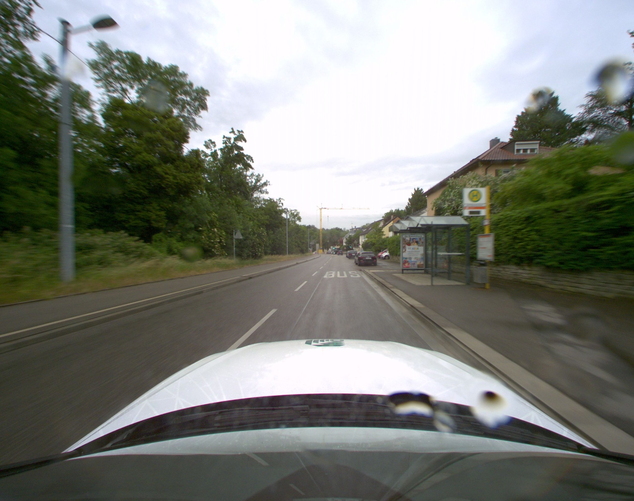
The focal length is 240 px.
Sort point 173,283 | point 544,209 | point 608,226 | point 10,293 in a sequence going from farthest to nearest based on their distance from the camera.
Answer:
point 173,283
point 544,209
point 10,293
point 608,226

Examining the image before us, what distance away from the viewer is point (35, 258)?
739 cm

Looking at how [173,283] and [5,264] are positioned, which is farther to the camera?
[173,283]

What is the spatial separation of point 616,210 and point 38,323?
40.8ft

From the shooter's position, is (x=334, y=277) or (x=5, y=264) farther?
(x=334, y=277)

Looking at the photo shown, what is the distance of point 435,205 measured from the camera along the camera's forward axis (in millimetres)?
16225

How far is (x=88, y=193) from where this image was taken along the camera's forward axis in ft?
52.8

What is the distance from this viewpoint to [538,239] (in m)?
7.95

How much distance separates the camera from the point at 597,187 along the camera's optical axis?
300 inches

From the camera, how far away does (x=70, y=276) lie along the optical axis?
7.86 m

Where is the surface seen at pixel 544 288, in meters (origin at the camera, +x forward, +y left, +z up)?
(7.95, -7.49, -1.29)

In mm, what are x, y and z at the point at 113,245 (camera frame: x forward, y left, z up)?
(11048, 9670, 180)

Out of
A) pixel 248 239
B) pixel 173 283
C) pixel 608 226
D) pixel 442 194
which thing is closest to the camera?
pixel 608 226

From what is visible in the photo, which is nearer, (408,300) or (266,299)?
(408,300)

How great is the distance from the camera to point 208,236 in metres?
18.8

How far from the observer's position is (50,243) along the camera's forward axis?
9.00 m

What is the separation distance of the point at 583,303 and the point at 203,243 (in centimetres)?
1946

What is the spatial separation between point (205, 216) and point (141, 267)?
8.22 metres

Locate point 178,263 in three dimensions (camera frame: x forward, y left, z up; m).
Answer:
(13.10, 7.90, -0.77)

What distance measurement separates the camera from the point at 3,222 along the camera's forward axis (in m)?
10.0

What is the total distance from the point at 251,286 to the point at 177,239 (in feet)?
33.6

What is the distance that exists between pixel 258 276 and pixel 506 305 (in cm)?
1251

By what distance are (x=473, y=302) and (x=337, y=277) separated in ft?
26.8
